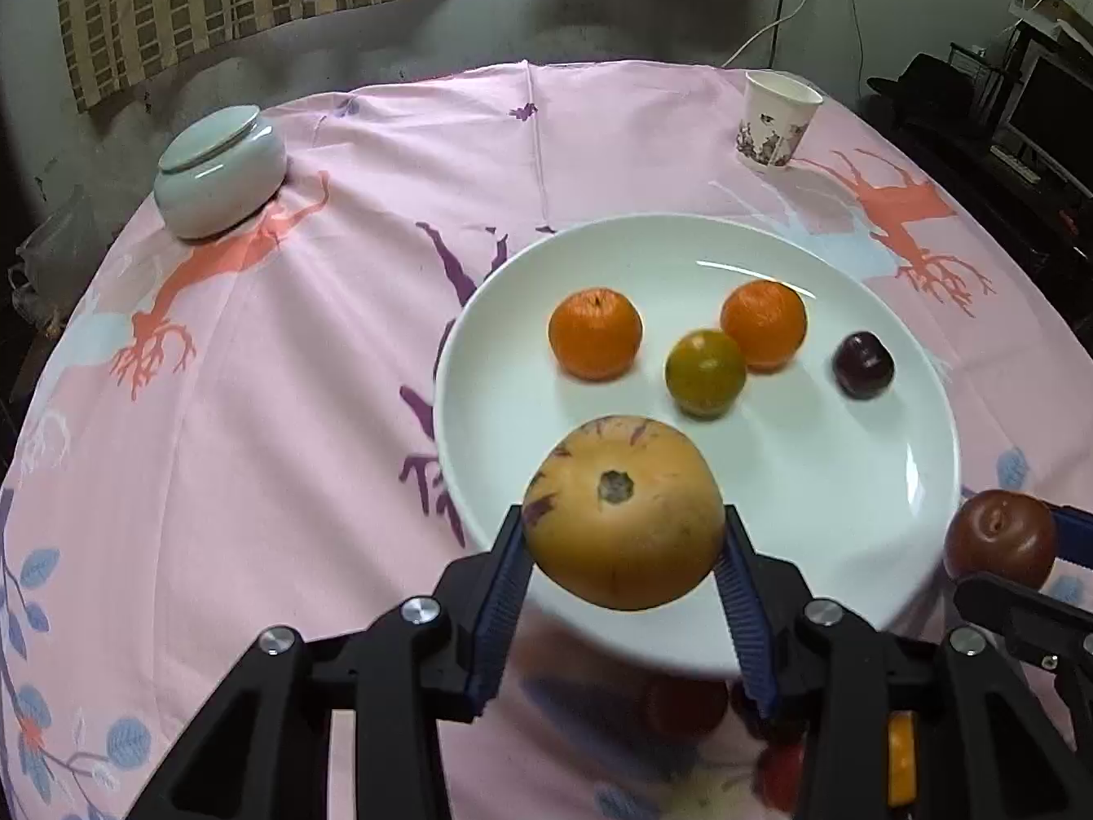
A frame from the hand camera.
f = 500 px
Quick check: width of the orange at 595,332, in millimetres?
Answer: My estimate is 44mm.
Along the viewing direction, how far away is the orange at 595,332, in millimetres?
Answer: Somewhere near 227mm.
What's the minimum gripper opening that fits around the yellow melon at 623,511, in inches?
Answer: I'd estimate 1.7in.
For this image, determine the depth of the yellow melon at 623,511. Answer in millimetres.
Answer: 100mm.
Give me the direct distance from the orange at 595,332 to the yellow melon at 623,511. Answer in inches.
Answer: It comes to 5.4in.
